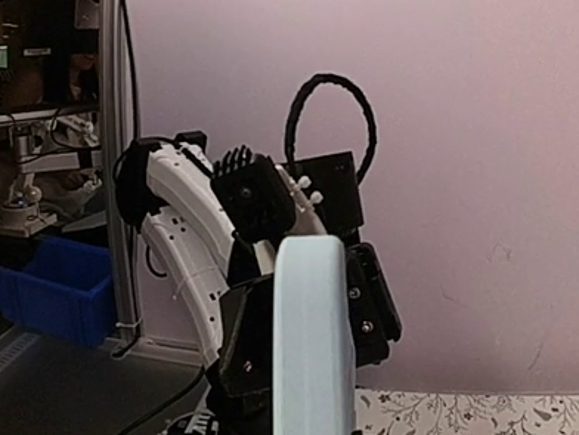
<question>Please determine how far apart point (377,318) and point (417,272) are.
Options: 75.9 cm | 46.0 cm</question>
<answer>46.0 cm</answer>
<question>Which is nearer to us in this shot, point (307,107) or point (183,164)?
Options: point (307,107) | point (183,164)</question>
<answer>point (183,164)</answer>
<question>From this vantage point, how far off is point (538,12)?
Options: 26.2 cm | 17.6 cm | 58.1 cm | 39.0 cm</question>
<answer>58.1 cm</answer>
<question>What's the depth to point (14,132)?
Options: 35.7 cm | 157.0 cm | 74.8 cm | 17.0 cm</question>
<answer>74.8 cm</answer>
<question>From this vantage point, how far off is point (417,272)?
Options: 71.9 cm | 45.0 cm</question>
<answer>71.9 cm</answer>
<question>Which would the camera see as farther away: point (377,318) or point (386,179)?
Options: point (386,179) | point (377,318)</question>
<answer>point (386,179)</answer>
<question>Measure the straight-line distance from point (386,179) to point (14,132).
Options: 60.4 cm | 36.3 cm</question>
<answer>60.4 cm</answer>
